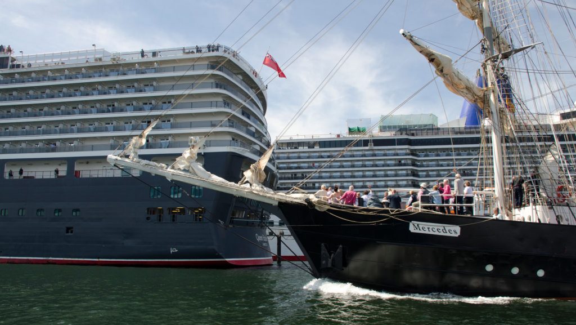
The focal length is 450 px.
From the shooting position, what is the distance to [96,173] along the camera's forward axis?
24766 mm

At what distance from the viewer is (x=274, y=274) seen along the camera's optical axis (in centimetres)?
2047

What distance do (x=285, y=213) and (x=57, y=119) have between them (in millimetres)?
19559

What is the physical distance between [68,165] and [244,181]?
52.2 feet

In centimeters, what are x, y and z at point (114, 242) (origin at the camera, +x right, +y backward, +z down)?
(-880, -2264, 405)

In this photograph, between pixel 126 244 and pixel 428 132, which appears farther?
pixel 428 132

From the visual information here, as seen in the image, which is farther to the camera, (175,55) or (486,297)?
(175,55)

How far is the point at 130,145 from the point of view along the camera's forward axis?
45.6 ft

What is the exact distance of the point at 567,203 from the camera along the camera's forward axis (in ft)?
46.3

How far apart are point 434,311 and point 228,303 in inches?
204

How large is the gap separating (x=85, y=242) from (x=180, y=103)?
893 cm

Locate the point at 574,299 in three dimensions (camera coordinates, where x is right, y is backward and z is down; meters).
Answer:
(7.77, -12.12, 3.71)

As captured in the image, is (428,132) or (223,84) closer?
(223,84)

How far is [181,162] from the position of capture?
13.4 m

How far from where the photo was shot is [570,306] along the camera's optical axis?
11422 mm

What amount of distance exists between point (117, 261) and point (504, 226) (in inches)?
717

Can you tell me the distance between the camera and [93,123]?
2681 cm

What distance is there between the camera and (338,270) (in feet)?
42.8

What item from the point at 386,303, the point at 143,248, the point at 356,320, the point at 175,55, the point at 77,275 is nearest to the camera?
the point at 356,320

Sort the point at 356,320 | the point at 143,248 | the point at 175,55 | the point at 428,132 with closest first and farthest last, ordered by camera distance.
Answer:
1. the point at 356,320
2. the point at 143,248
3. the point at 175,55
4. the point at 428,132

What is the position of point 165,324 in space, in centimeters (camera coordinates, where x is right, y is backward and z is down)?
(-260, -945, 342)

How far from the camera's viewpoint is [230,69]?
91.2ft

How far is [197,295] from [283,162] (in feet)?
131
